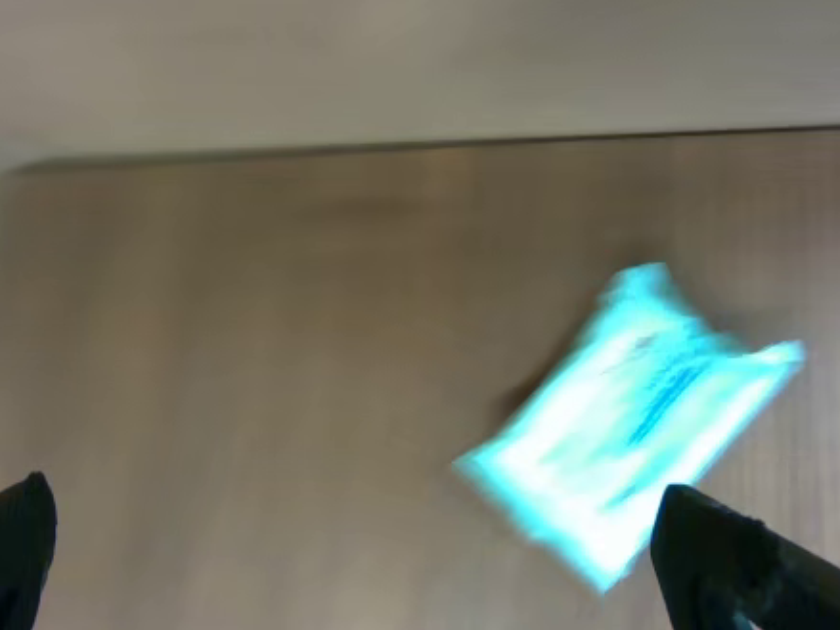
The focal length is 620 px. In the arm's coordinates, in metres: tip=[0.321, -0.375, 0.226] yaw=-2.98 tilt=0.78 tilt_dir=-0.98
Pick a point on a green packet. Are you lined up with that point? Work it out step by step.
Green packet: at (634, 418)
Where the gripper would land if lowered straight down: (535, 474)
Gap right in the image ≈ 0.045 m
Gap up in the image ≈ 0.025 m
Image right, in the arm's axes = (cos(yaw), sin(yaw)) = (cos(-2.98), sin(-2.98)) = (-0.987, -0.161)
Image up, in the arm's axes = (-sin(yaw), cos(yaw)) = (0.161, -0.987)
Move = gap right * image right + gap up * image up = 0.045 * (-0.987, -0.161) + 0.025 * (0.161, -0.987) = (-0.040, -0.032) m
Target = tip + move = (0.321, -0.375) + (-0.040, -0.032) = (0.281, -0.407) m
Distance to move = sqrt((-0.040)^2 + (-0.032)^2) = 0.051 m
Lined up (within 0.02 m)? 0.051 >= 0.02, so no
